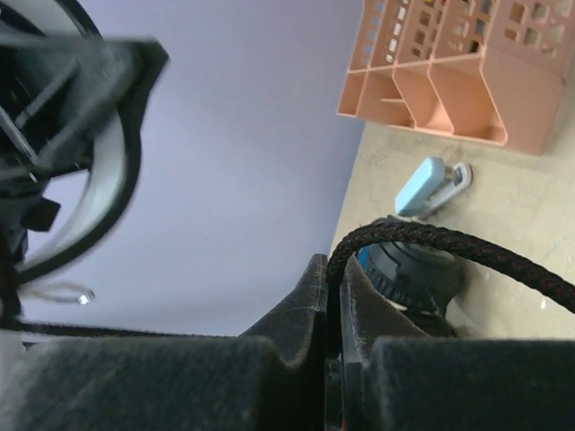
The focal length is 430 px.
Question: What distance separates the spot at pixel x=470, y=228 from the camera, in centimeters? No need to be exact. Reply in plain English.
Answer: The spot at pixel x=470, y=228 is at a depth of 43 cm.

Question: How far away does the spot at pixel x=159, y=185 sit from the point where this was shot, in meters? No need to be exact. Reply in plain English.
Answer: From where the picture was taken, the spot at pixel x=159, y=185 is about 0.77 m away.

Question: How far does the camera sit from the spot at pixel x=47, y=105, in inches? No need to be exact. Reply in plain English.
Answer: From the viewpoint of this photo, the spot at pixel x=47, y=105 is 9 in away.

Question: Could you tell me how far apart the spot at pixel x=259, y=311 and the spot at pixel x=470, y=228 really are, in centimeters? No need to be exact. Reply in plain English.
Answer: A string stretched from the spot at pixel x=259, y=311 to the spot at pixel x=470, y=228 would measure 54 cm.

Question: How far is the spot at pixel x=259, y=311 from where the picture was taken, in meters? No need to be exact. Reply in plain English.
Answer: From the viewpoint of this photo, the spot at pixel x=259, y=311 is 0.88 m away.

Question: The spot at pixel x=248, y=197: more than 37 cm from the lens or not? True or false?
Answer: true

